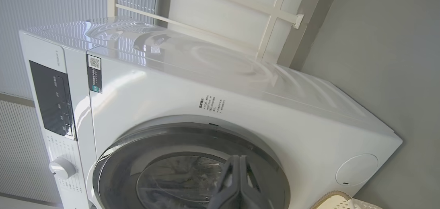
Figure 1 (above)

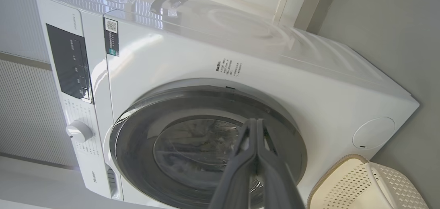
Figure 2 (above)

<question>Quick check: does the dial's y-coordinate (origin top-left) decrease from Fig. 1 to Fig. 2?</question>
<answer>Yes.</answer>
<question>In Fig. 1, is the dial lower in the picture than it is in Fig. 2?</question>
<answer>Yes.</answer>
